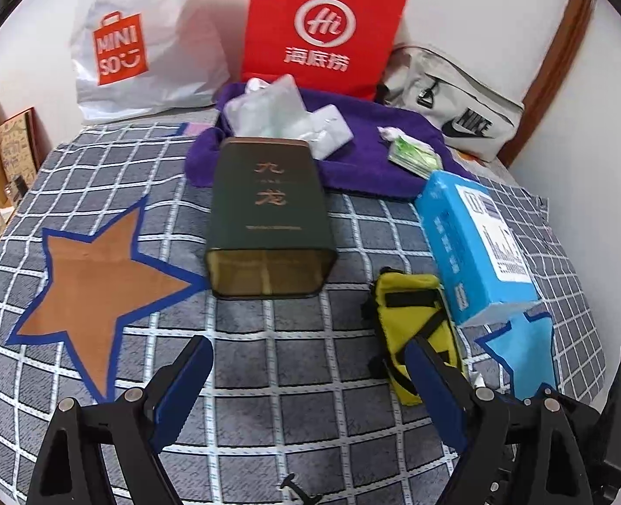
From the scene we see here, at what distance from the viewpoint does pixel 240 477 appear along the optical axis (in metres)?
0.114

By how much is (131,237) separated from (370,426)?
0.239 m

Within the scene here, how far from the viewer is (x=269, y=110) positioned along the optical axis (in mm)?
269

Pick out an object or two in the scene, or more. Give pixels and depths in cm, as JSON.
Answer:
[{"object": "dark green tin", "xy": [268, 216], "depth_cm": 15.7}]

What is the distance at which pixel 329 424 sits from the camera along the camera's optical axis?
0.148 m

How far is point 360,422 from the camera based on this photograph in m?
0.152

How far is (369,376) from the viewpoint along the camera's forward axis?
173mm

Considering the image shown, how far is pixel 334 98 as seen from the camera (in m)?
0.374

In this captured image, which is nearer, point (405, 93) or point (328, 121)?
point (328, 121)

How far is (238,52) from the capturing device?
13.45 inches

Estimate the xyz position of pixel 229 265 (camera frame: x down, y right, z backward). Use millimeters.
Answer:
(7, -47, -152)

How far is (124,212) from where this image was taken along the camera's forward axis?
0.679 feet

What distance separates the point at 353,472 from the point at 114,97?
491 millimetres

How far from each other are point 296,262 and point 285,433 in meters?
0.108

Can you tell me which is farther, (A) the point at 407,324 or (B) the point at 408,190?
(B) the point at 408,190

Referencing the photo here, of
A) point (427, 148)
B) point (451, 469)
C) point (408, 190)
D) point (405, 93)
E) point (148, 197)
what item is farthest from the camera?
point (405, 93)

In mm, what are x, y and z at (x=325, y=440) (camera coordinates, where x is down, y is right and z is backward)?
(120, 10, -140)

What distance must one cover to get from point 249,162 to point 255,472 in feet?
0.689
